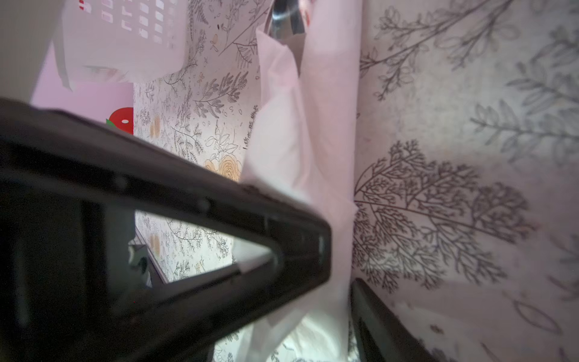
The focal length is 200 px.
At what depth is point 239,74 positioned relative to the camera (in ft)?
0.54

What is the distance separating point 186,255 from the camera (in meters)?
0.26

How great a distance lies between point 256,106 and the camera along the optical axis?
0.15 meters

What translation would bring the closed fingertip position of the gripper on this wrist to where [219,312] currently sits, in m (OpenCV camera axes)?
(-0.014, -0.021, -0.047)

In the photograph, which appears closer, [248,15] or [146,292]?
[146,292]

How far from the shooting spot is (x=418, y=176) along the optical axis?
7.8 cm

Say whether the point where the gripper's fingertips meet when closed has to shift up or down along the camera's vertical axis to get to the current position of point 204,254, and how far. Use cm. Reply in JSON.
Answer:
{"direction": "down", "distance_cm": 2.9}

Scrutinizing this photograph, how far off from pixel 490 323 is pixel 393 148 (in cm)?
6.2

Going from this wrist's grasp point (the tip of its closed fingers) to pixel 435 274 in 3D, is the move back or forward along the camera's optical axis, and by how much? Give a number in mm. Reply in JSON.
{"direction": "back", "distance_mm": 20}

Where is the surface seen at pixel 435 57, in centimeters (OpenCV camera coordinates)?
(5.4, -4.0, 7.4)

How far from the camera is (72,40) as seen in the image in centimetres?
15.8

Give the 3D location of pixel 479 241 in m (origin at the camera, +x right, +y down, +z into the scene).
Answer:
(0.063, 0.020, 0.066)

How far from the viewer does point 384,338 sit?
6.5 centimetres

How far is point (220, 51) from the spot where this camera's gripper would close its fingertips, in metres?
0.19

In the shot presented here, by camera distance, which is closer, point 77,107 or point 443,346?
point 443,346

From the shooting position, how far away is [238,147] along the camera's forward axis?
168mm

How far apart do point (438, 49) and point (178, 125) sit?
28.7 centimetres

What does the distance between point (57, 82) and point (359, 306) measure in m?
0.73

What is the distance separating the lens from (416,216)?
78mm

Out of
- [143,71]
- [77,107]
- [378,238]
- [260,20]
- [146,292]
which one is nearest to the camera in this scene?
[146,292]

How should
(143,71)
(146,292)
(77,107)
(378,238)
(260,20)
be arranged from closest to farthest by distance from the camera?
1. (146,292)
2. (378,238)
3. (260,20)
4. (143,71)
5. (77,107)

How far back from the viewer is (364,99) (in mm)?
92

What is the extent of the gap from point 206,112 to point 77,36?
105 mm

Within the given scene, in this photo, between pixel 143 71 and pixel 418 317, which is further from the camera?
pixel 143 71

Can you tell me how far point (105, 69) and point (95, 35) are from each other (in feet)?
0.10

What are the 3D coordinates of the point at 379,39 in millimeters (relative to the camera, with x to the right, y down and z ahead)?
(40, -55, 87)
